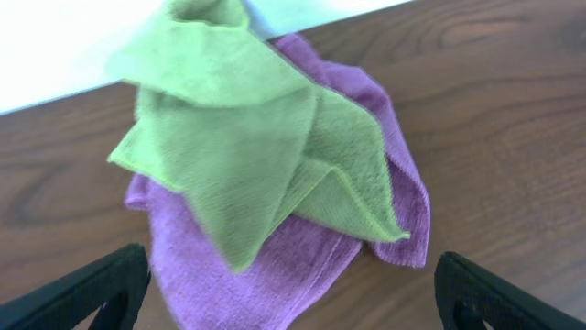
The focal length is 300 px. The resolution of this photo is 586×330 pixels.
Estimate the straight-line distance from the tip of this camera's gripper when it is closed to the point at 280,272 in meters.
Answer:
0.07

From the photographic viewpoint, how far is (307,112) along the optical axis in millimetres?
166

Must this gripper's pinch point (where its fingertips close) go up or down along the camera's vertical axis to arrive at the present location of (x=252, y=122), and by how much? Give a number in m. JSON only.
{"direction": "up", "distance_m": 0.058}

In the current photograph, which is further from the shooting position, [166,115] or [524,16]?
[524,16]

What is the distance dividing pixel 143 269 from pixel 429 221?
18.7 cm

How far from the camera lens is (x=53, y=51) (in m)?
0.23

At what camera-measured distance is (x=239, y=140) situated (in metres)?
0.16

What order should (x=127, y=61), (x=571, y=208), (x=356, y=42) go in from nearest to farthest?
(x=127, y=61)
(x=571, y=208)
(x=356, y=42)

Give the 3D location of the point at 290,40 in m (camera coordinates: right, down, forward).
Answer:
(0.000, -0.082, 0.199)

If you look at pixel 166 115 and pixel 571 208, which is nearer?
pixel 166 115

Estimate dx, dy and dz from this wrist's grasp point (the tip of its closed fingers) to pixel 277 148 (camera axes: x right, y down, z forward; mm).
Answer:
(-6, -43, 67)

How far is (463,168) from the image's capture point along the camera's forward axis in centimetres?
22.6

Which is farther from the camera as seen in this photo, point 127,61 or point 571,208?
point 571,208

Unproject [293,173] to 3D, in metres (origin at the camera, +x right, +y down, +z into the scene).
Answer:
(0.002, 0.005, 0.160)

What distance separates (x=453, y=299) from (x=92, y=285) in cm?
9.5

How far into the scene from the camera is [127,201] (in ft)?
0.62

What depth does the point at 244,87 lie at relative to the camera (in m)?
0.16

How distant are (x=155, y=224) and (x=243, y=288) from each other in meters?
0.07

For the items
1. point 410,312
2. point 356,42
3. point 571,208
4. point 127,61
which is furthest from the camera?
point 356,42

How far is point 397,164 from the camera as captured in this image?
203mm

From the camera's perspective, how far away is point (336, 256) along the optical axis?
0.17 m

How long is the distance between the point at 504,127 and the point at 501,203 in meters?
0.07

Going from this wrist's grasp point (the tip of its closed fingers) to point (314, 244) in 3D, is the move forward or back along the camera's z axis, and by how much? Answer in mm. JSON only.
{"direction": "forward", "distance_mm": 69}

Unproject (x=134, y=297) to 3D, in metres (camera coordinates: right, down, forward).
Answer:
(-0.046, 0.039, 0.086)

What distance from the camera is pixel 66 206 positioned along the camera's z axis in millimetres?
217

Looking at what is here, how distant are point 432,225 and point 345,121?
10.1cm

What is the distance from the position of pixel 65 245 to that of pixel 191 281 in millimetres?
110
